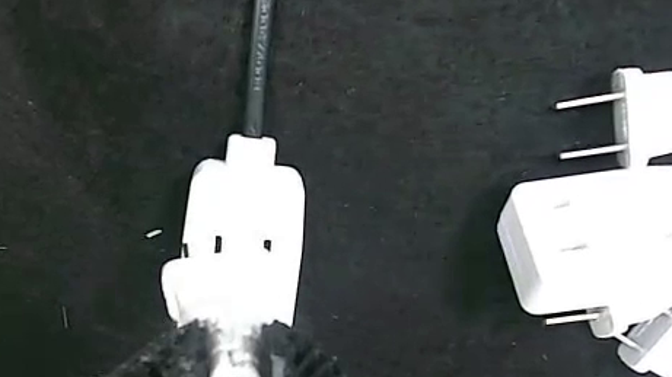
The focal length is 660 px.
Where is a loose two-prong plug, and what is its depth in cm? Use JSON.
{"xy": [665, 112], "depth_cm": 15.6}
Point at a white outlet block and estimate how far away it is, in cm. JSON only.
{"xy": [607, 242], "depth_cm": 15.4}
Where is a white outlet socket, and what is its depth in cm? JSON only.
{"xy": [242, 236], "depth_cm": 15.4}
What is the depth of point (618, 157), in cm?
16.7
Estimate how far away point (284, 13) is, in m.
0.16
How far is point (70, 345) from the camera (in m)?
0.19
